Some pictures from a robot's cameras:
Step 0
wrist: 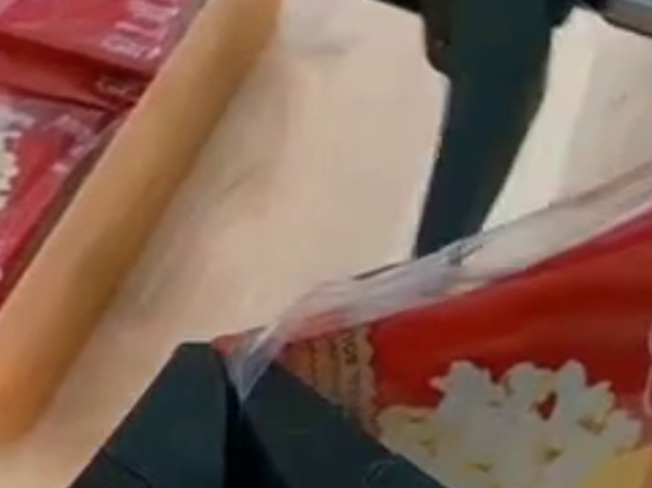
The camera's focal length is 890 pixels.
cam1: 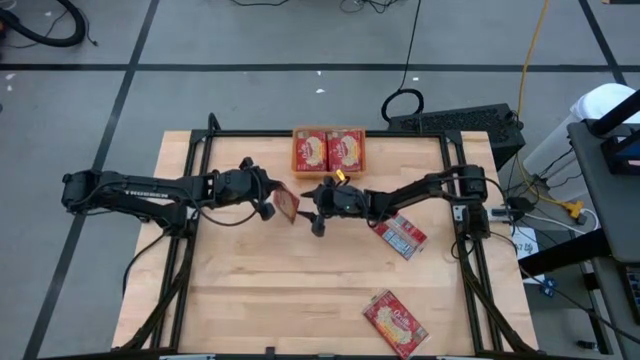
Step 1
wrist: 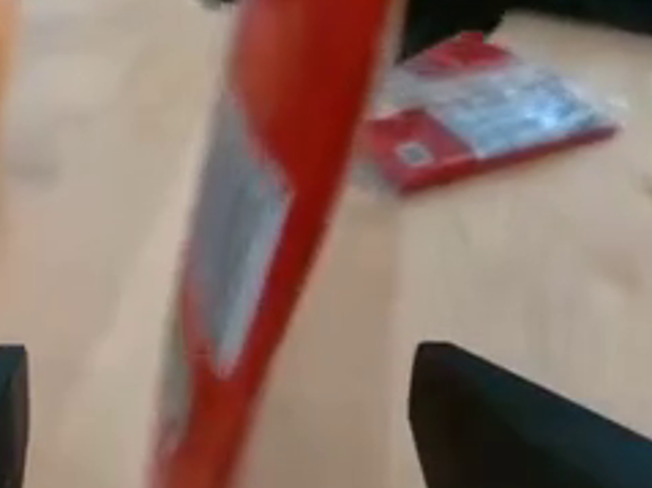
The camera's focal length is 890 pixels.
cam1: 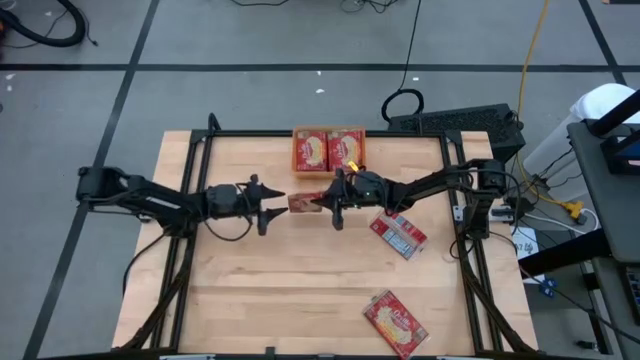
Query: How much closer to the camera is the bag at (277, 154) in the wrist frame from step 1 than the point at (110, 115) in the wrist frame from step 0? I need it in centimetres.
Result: 18.6 cm
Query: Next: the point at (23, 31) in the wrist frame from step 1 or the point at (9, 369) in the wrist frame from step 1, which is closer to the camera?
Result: the point at (9, 369) in the wrist frame from step 1
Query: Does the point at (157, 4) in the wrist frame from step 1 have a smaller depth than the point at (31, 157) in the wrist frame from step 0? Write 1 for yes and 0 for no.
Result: 0
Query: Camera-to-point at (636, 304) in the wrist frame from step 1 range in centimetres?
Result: 36.3 cm
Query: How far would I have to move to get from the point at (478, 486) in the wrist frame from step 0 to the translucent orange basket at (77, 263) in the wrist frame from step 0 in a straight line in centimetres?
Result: 16.1 cm
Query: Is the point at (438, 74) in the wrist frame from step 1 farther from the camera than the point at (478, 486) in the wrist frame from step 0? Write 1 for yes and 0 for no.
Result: 1
